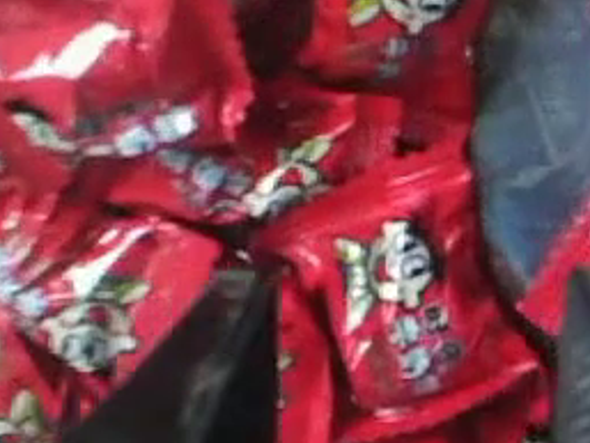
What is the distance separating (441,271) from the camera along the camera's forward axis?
154mm

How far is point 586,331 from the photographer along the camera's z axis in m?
0.104

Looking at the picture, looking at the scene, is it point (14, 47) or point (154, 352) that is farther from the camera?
point (14, 47)

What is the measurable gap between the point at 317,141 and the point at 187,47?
0.076 feet

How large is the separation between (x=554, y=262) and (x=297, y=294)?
3.6 centimetres

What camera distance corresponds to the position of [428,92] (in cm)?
15.1

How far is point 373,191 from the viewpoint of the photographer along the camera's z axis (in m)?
0.155

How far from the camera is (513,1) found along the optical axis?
6.03 inches

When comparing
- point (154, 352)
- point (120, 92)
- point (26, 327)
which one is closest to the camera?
point (154, 352)

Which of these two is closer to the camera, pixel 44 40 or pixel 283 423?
pixel 44 40

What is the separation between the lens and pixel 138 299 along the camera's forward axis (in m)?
0.159

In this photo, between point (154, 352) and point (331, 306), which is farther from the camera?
point (331, 306)

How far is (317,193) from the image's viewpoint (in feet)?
0.512

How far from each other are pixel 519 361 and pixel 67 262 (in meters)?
0.062

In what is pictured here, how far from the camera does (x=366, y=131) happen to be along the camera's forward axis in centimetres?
15.2

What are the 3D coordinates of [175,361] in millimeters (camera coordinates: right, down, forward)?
(-10, 11, 99)

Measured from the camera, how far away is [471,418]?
0.160 meters

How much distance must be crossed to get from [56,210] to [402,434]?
57mm

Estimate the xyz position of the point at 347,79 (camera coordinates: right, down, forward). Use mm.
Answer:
(7, -19, 148)

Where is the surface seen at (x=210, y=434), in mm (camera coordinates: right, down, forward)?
(-6, 16, 91)

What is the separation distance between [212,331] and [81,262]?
2.39 inches

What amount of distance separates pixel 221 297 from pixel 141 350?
2.10 inches

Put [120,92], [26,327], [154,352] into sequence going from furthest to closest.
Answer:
[26,327], [120,92], [154,352]
